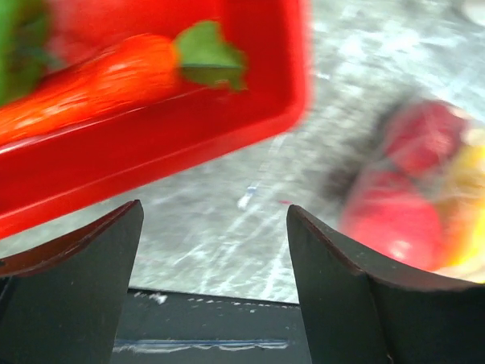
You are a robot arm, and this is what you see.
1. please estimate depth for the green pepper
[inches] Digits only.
4.8
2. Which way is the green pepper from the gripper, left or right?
left
